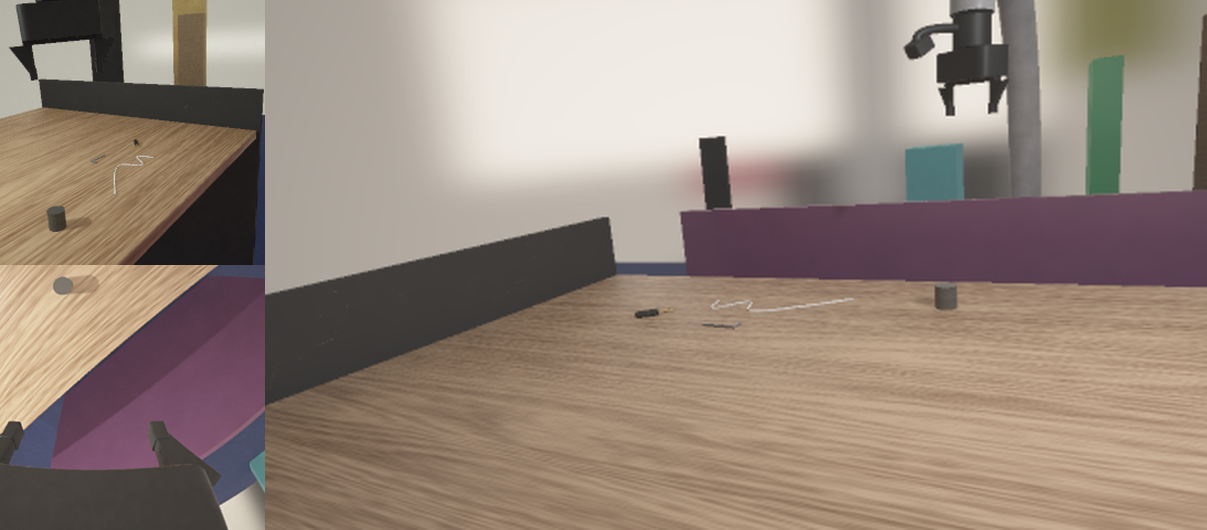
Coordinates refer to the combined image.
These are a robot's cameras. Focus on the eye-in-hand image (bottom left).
### How far is point x=157, y=304 to the cylinder at x=62, y=286? Answer in centimetres. Number only.
18.7

### What's the depth of the cylinder at x=62, y=286 in this frame? Answer in centimetres. Number only.
27.7

### Which of point x=174, y=370 and point x=67, y=355 is at the greater distance from the camera?
point x=174, y=370

### Is point x=79, y=427 at less than 200 centimetres from the camera?
Yes.

### Find out if point x=115, y=315 is farther than 90 centimetres from the camera
No.

### Give me the depth of point x=157, y=304. Answer in centimetres. Number only.
36.1

### I'd like to know which is nearer the camera: point x=115, y=435 or point x=229, y=378.
point x=229, y=378

